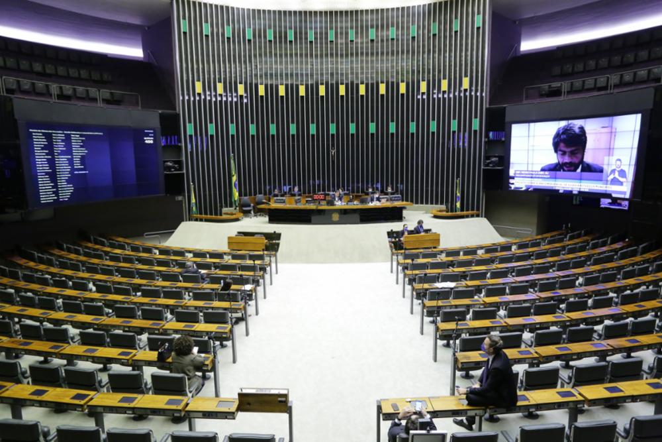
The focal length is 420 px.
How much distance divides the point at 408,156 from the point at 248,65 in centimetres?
902

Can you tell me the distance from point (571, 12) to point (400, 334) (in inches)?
728

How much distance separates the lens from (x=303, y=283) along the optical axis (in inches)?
458

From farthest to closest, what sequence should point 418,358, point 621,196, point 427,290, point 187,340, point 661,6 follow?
point 661,6
point 621,196
point 427,290
point 418,358
point 187,340

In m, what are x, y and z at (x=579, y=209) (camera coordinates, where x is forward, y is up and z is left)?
(16.91, 0.48, -10.09)

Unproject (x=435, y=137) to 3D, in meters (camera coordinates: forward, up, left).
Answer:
(20.33, 4.07, -5.12)

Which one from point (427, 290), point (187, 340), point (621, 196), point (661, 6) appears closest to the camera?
point (187, 340)

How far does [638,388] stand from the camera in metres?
4.75

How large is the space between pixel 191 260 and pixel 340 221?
245 inches

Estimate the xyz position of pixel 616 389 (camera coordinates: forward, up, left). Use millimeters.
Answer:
(4738, -1920, -3250)

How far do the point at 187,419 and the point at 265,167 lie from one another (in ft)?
54.3

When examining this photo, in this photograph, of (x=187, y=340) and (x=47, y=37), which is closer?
(x=187, y=340)

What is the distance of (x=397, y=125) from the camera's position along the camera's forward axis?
68.8ft

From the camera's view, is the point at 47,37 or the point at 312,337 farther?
the point at 47,37

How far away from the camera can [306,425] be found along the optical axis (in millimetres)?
5215

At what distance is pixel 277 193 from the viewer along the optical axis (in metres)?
20.2

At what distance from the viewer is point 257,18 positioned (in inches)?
785

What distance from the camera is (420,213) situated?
63.4 ft

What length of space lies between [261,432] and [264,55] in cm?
1876

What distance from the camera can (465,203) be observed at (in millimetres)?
19891

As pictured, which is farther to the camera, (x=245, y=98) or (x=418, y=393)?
(x=245, y=98)

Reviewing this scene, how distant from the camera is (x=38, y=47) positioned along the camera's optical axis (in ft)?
56.9

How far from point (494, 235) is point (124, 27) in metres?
19.8
